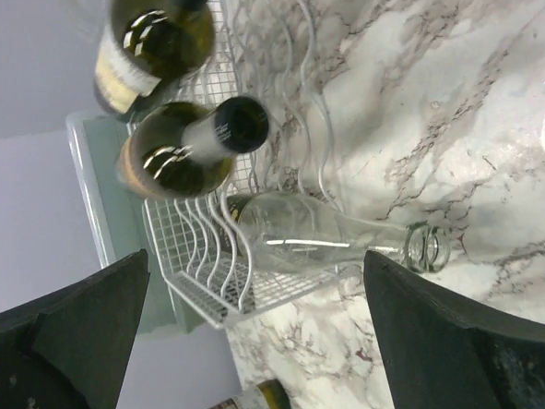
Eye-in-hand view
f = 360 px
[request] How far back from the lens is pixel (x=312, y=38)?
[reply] roughly 329 mm
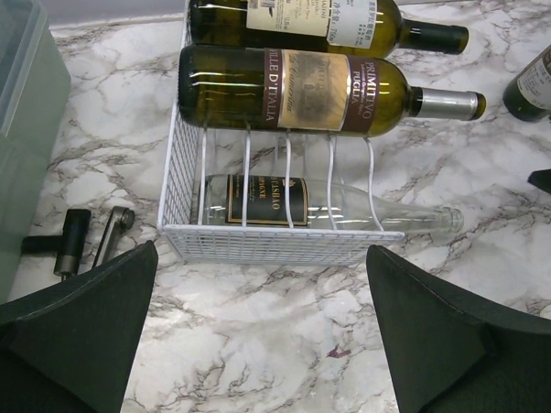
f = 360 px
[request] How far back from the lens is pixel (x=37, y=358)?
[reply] roughly 77 mm
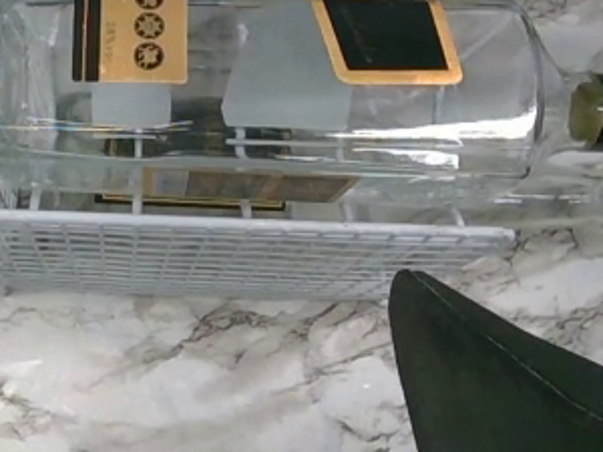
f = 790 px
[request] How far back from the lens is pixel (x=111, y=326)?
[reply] roughly 395 mm
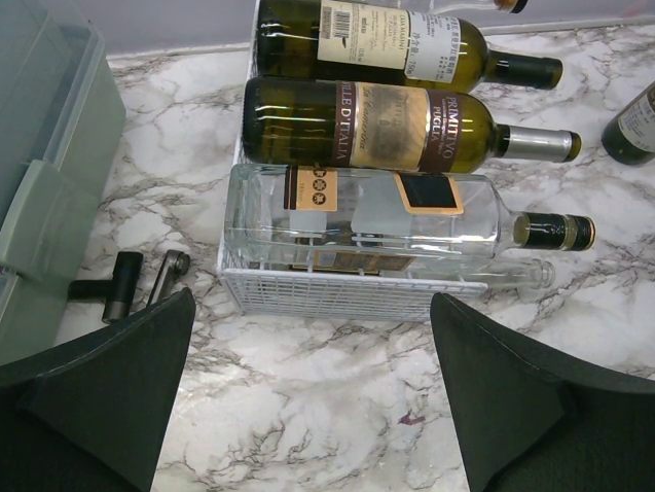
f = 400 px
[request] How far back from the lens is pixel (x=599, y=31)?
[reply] roughly 623 mm
